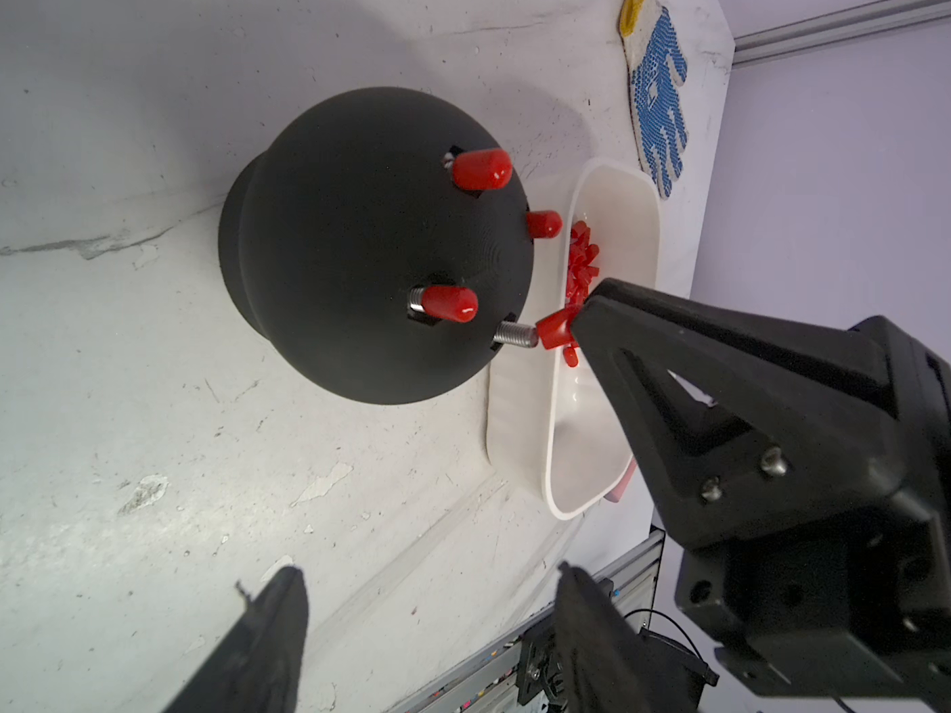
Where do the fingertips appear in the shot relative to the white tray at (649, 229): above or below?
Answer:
Below.
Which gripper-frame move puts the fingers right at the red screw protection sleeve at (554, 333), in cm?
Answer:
4.0 centimetres to the right, 1.7 centimetres up, 8.0 centimetres forward.
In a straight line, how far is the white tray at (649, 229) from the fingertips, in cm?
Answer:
37.6 centimetres.
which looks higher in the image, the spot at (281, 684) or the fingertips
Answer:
The fingertips.
